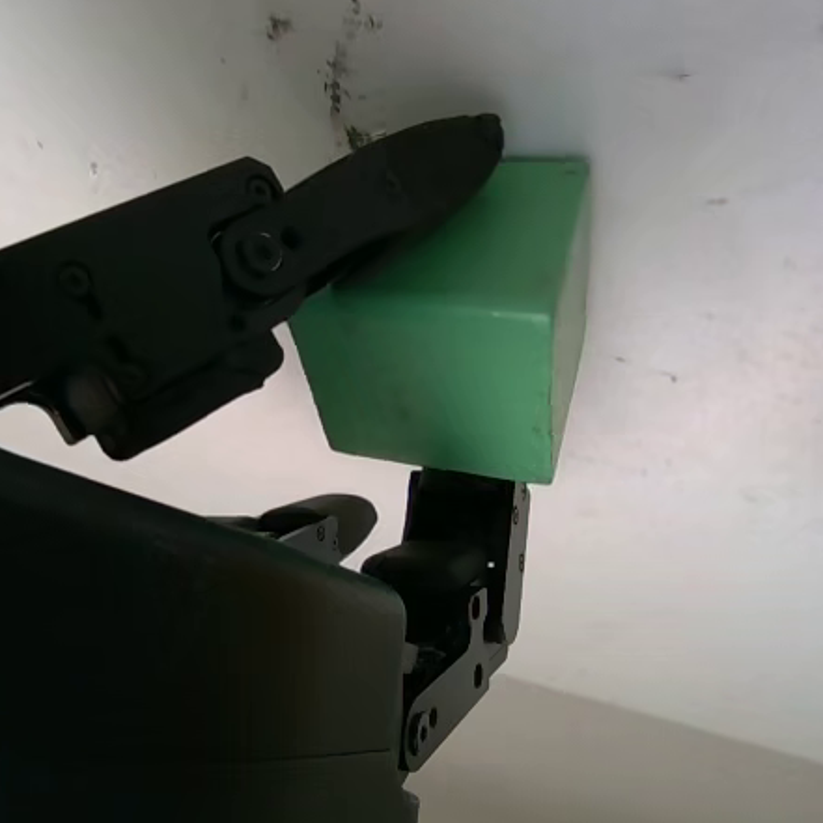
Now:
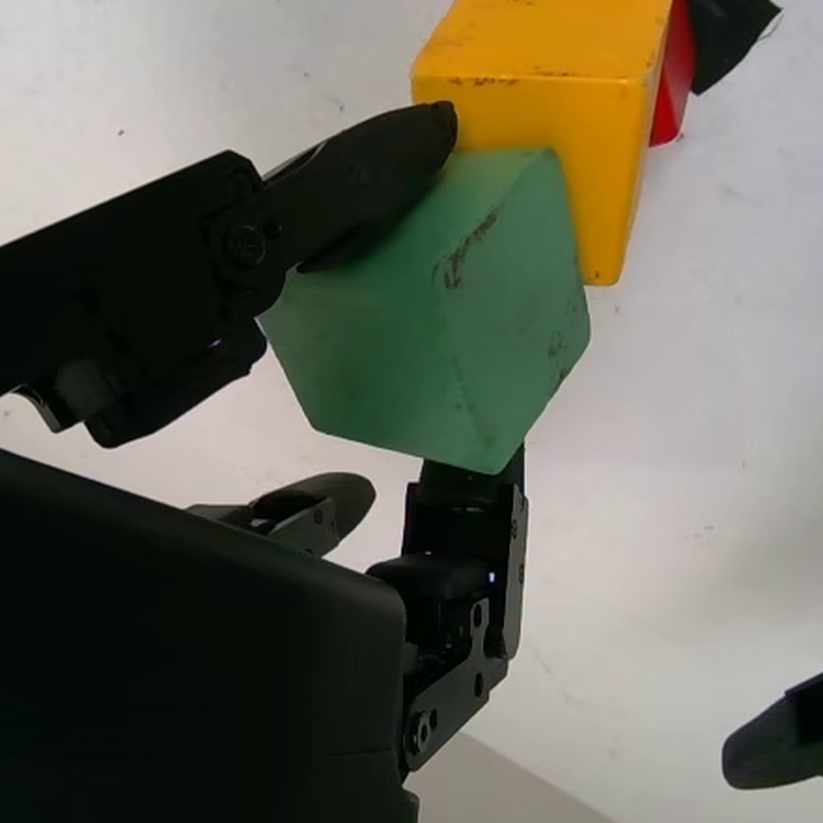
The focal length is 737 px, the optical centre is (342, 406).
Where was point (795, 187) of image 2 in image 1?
out of view
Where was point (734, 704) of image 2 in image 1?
out of view
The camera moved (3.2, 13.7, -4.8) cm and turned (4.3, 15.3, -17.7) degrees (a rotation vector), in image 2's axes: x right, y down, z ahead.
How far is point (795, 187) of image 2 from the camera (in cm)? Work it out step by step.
Match in image 1: out of view, so can't triangulate
Depth ≈ 23.0 cm
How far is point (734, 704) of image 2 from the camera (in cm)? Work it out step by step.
Match in image 1: out of view, so can't triangulate
Depth ≈ 48.8 cm
